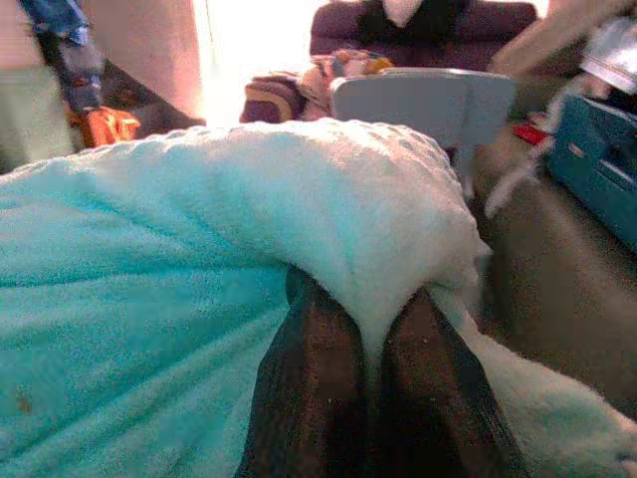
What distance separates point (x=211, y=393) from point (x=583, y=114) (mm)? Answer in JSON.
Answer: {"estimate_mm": 987}
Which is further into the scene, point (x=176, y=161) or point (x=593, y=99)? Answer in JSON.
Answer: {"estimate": "point (x=593, y=99)"}
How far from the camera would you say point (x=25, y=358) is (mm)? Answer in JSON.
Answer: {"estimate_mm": 83}
